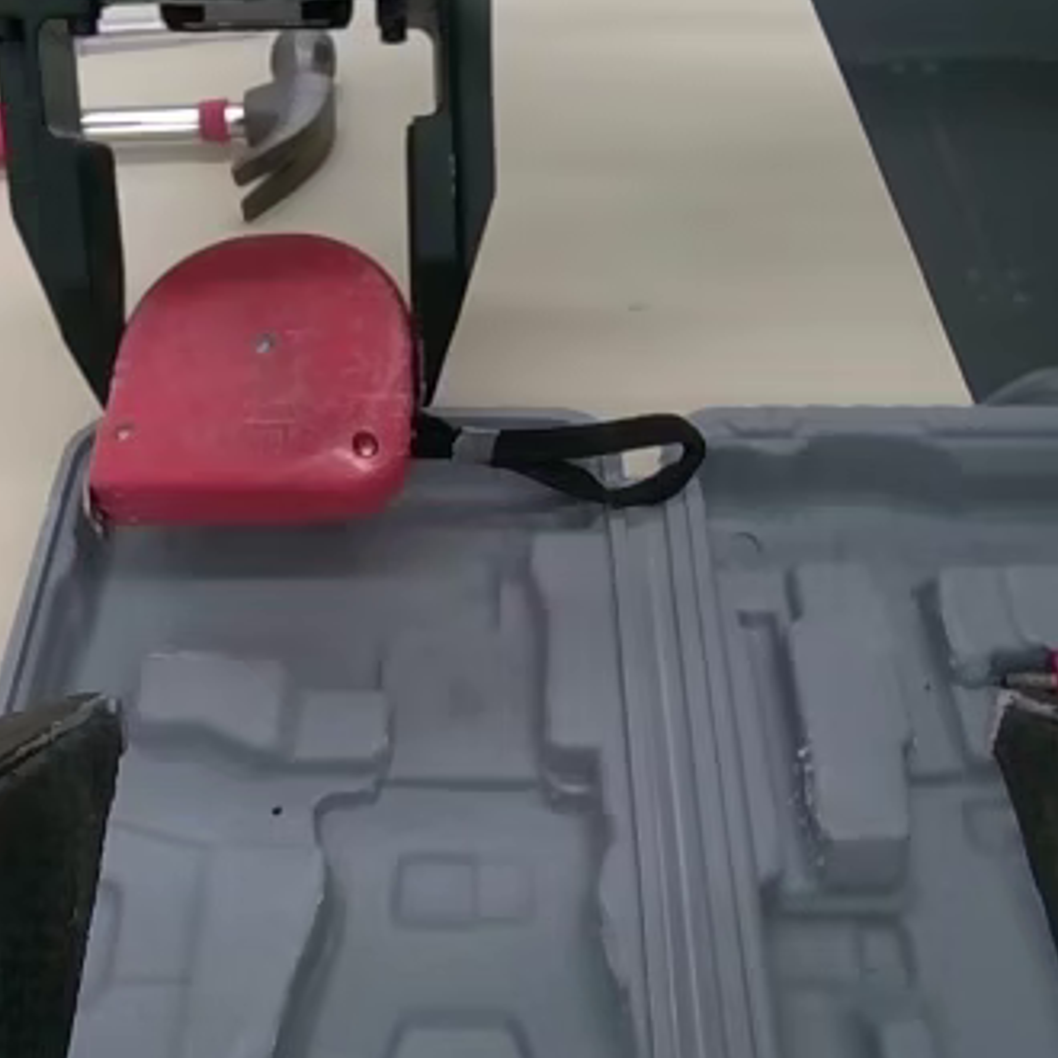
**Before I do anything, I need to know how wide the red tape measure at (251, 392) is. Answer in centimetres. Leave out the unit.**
5.6

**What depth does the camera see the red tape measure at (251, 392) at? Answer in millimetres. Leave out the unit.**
228

